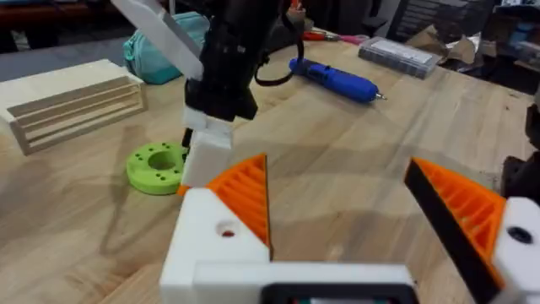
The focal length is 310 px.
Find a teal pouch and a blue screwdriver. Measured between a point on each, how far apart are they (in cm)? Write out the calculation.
Teal pouch: at (148, 66), depth ≈ 56.3 cm
Blue screwdriver: at (351, 85), depth ≈ 61.3 cm
Difference in the image plane ≈ 38.6 cm
Depth difference = 61.3 − 56.3 = 5.0 cm
Total distance = √(difference in the image plane² + depth difference²) = √(38.6² + 5.0²) = 38.9 cm
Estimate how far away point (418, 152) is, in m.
0.51
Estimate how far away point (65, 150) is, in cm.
41.6
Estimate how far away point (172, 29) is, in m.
0.27
